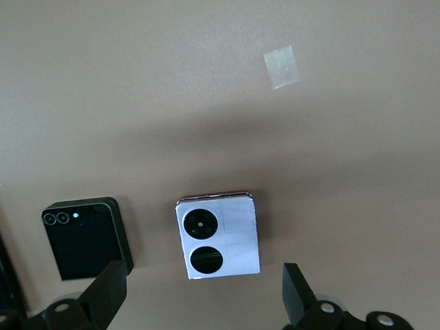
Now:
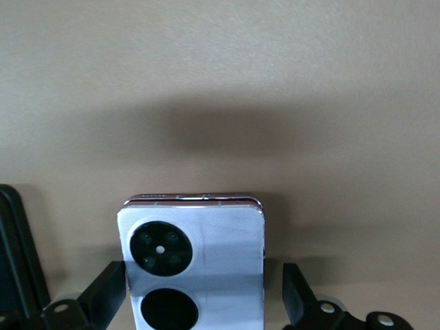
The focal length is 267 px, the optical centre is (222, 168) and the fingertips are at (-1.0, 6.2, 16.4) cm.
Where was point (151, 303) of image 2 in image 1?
[196, 256]
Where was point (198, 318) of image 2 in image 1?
[222, 262]
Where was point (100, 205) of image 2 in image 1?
[163, 204]
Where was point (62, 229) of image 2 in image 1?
[140, 220]
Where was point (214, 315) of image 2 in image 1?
[231, 260]
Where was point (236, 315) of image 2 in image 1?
[244, 259]
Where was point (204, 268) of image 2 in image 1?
[224, 232]
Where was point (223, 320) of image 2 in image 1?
[236, 263]
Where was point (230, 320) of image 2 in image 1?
[241, 262]
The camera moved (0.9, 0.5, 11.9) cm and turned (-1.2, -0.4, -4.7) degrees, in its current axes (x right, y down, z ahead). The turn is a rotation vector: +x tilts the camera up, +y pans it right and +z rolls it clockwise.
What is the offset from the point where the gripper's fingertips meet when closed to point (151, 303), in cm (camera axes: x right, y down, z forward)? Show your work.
In image 1: (196, 256)
Lens distortion: small
With the camera's turn undone = (196, 256) rotated by (1.2, 0.4, 4.7) degrees = (191, 247)
Shift in y = 247 - 303 = -56 px
Pixels from centre = 247 - 168 = 79 px
Depth = (focal length * move down - pixels from centre * move ahead) / shift = (267 * 0.5 - 79 * 11.9) / (-56) = (133.5 - 940.1) / (-56) = -806.6 / (-56) = 14.4 cm
Right of the camera = (x - centre x) * depth / focal length = (151 - 222) * 14.4 / 267 = -3.8 cm
Down from the camera = (y - centre y) * depth / focal length = (303 - 168) * 14.4 / 267 = 7.3 cm
From the fingertips = (right, down, depth) - fingertips = (-3.8, 7.3, 14.4) - (-1.0, 6.2, 16.4) = (-2.8, 1.1, -2.0) cm
Between the fingers? maybe
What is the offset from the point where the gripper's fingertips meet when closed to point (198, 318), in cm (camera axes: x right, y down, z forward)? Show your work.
In image 1: (222, 262)
Lens distortion: small
With the camera's turn undone = (222, 262) rotated by (1.2, 0.4, 4.7) degrees = (216, 256)
Shift in y = 256 - 318 = -62 px
Pixels from centre = 256 - 168 = 88 px
Depth = (focal length * move down - pixels from centre * move ahead) / shift = (267 * 0.5 - 88 * 11.9) / (-62) = (133.5 - 1047.2) / (-62) = -913.7 / (-62) = 14.7 cm
Right of the camera = (x - centre x) * depth / focal length = (198 - 222) * 14.7 / 267 = -1.3 cm
Down from the camera = (y - centre y) * depth / focal length = (318 - 168) * 14.7 / 267 = 8.3 cm
From the fingertips = (right, down, depth) - fingertips = (-1.3, 8.3, 14.7) - (-1.0, 6.2, 16.4) = (-0.3, 2.1, -1.7) cm
Between the fingers? no
